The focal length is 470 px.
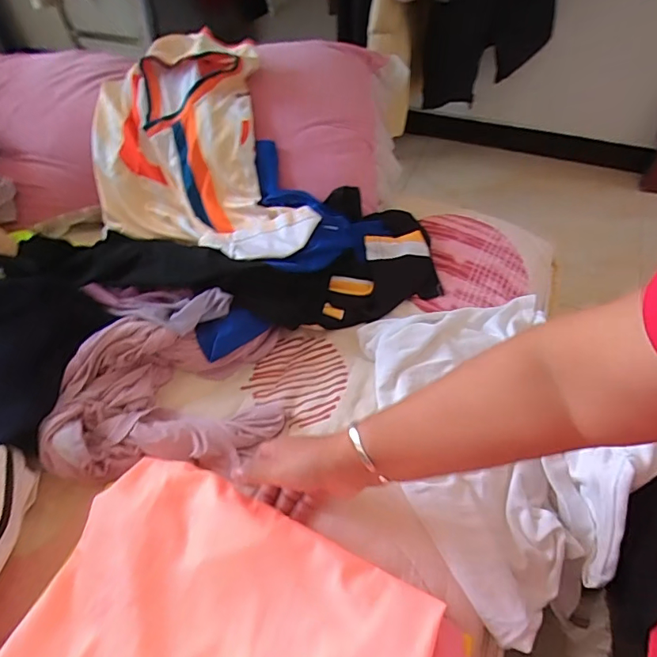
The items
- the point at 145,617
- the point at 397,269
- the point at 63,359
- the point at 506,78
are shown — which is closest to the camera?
the point at 145,617

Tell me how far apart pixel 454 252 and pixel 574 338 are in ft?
1.536

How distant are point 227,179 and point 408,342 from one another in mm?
373

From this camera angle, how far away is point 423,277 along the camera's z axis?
27.47 inches

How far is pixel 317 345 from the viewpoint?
64.2cm

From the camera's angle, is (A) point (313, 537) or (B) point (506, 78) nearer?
(A) point (313, 537)

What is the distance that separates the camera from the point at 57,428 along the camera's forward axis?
19.60 inches

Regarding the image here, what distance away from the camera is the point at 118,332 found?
0.563m

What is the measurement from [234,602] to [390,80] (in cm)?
101.9

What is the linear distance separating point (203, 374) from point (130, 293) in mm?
143

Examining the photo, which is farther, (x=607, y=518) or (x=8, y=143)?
(x=8, y=143)

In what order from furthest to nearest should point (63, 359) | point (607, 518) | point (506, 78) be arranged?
1. point (506, 78)
2. point (63, 359)
3. point (607, 518)

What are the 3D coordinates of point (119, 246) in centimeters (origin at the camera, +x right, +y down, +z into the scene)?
(-30.9, -12.1, 68.7)

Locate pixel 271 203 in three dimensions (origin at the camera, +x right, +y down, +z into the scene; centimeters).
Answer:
(-8.6, -18.7, 69.8)

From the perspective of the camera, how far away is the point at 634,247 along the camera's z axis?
147.5cm

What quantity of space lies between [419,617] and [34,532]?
393 millimetres

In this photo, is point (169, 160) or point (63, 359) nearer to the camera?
point (63, 359)

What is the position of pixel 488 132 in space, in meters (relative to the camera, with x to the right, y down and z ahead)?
(0.643, -0.786, 1.868)

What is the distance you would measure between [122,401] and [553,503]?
0.516 meters

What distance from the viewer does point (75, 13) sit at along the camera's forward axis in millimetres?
1934

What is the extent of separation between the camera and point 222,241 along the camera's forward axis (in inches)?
26.24

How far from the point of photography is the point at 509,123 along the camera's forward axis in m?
1.868

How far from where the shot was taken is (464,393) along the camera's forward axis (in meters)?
0.340
